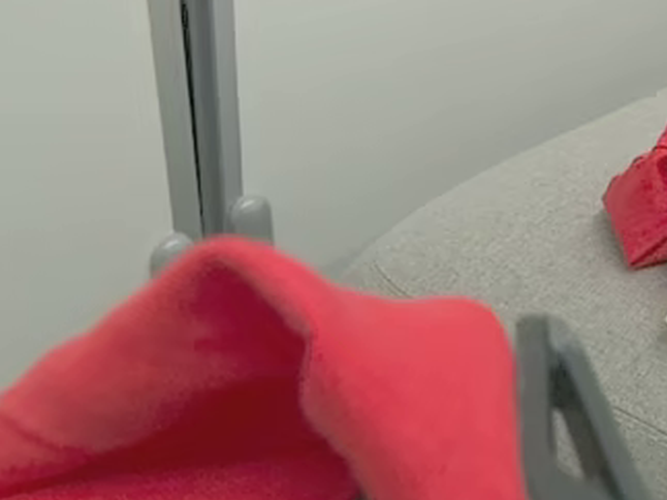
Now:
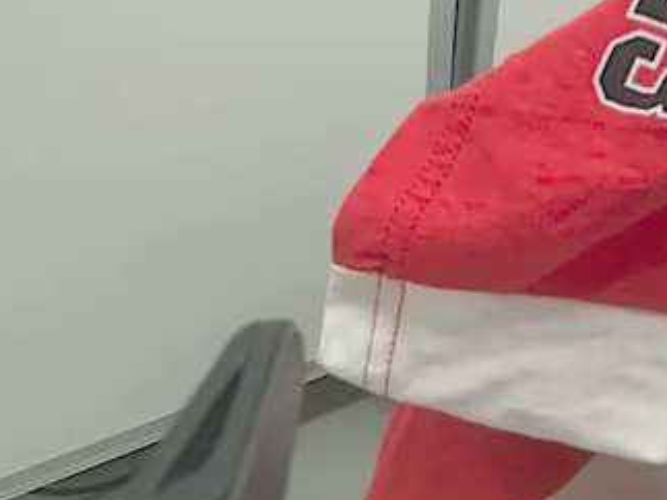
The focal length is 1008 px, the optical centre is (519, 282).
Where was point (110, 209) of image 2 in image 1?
out of view
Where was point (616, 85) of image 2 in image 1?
moved
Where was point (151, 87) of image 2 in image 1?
out of view
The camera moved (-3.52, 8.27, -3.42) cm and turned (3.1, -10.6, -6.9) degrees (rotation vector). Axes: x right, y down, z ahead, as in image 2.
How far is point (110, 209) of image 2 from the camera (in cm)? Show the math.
Match in image 1: out of view, so can't triangulate
Depth ≈ 66.4 cm
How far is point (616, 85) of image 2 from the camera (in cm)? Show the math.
Match in image 1: it moved, so can't triangulate
Depth ≈ 19.0 cm
